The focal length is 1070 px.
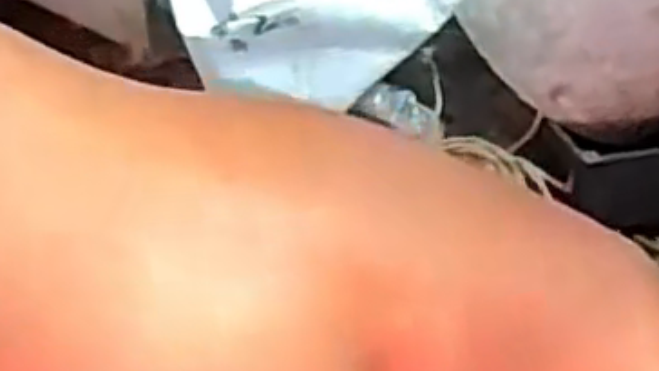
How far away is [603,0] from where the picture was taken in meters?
0.78

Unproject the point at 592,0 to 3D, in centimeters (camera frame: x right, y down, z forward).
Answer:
(19.6, -13.7, 78.3)

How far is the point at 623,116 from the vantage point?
844 millimetres

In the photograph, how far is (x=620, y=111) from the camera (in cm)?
83.8

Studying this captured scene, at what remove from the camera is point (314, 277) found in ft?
0.80

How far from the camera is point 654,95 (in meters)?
0.81

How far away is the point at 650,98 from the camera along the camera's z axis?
2.689 feet

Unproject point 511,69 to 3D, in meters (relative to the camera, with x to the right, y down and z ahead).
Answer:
(0.145, -0.092, 0.838)

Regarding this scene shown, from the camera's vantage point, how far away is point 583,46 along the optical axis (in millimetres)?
802

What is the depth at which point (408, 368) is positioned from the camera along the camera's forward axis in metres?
0.25

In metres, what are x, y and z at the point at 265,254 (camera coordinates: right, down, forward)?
(-0.014, 0.015, 0.238)

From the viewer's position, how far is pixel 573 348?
0.844ft

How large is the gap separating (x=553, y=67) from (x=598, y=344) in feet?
1.94
